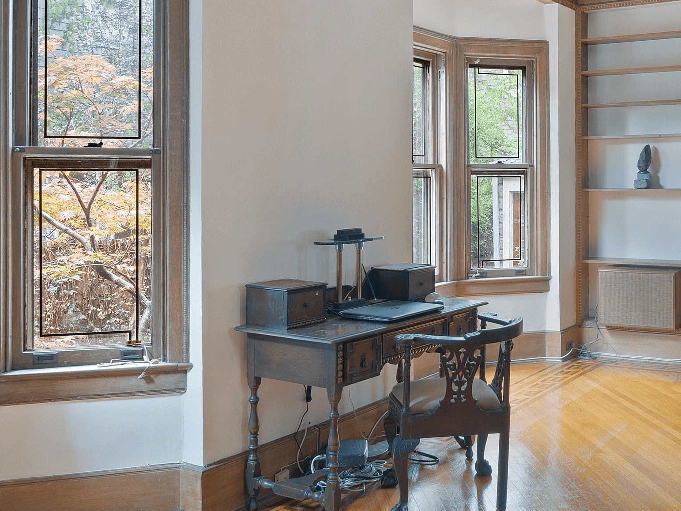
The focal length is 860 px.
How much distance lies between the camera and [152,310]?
3.84 metres

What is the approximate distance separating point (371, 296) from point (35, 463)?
1527 millimetres

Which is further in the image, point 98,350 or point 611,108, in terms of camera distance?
point 611,108

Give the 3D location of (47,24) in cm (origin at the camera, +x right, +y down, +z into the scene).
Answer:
(-113, -94, 372)

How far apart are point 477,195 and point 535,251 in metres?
0.66

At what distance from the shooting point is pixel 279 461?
4056 millimetres

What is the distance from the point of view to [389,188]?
4.67m

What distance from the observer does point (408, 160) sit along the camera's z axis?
15.7 feet

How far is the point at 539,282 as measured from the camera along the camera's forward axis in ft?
21.4

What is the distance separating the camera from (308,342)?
3549mm

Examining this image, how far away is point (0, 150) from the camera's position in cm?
365

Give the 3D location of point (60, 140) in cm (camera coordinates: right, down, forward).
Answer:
(-107, -48, 376)

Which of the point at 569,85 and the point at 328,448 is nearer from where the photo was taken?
the point at 328,448

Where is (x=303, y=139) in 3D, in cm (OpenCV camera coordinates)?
(-14, -55, 412)

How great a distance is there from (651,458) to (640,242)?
105 inches

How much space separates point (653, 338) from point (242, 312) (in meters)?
3.69

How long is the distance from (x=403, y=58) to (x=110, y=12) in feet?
5.12

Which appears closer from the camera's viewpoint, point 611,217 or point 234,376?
point 234,376

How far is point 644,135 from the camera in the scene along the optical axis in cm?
631

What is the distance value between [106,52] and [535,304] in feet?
12.9

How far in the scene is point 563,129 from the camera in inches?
252
